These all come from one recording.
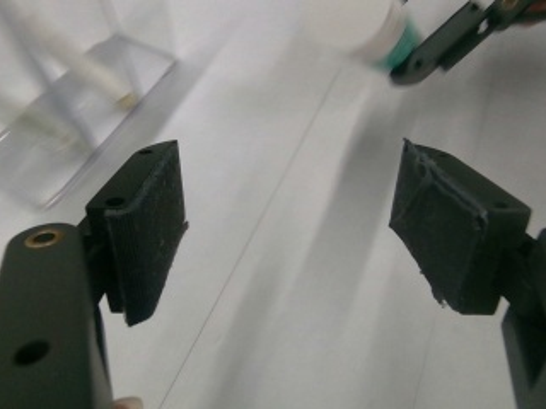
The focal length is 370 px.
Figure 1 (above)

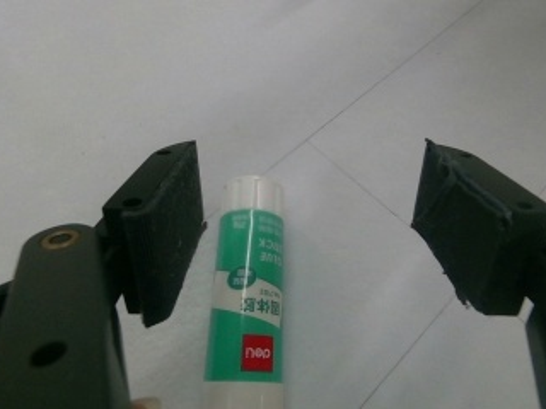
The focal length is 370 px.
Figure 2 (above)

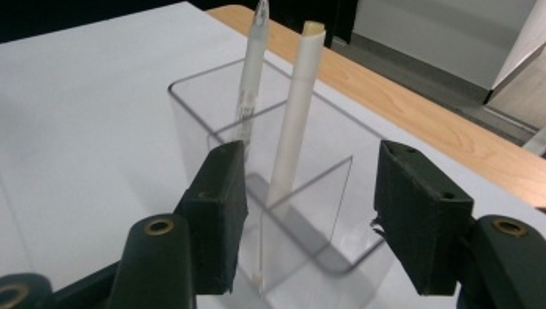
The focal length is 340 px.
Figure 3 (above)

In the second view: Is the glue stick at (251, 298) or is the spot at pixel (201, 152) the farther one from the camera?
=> The spot at pixel (201, 152).
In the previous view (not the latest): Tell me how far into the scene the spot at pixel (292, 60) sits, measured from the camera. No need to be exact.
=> 20 centimeters.
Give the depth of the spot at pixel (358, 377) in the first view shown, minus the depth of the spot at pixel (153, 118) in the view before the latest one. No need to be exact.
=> -3 centimeters.
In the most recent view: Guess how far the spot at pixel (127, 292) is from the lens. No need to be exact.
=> 5 centimeters.
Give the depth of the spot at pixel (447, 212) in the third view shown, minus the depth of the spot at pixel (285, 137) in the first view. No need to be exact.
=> -14 centimeters.
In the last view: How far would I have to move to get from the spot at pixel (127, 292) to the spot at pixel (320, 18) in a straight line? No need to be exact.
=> 133 centimeters.
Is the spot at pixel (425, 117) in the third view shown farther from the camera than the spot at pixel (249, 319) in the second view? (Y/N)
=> Y.
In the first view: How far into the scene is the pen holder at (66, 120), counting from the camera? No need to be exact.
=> 17 centimeters.
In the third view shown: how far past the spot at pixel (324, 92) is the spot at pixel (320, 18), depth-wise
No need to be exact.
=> 90 centimeters.
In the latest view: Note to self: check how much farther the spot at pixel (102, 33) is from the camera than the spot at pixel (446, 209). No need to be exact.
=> 37 centimeters.
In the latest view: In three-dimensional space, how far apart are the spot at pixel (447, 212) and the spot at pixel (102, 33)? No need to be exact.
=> 48 centimeters.
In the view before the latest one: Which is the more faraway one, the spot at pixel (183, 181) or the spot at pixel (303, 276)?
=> The spot at pixel (303, 276).
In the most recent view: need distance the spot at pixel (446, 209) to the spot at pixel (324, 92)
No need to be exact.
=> 30 centimeters.
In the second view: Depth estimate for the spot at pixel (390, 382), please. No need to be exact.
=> 13 centimeters.
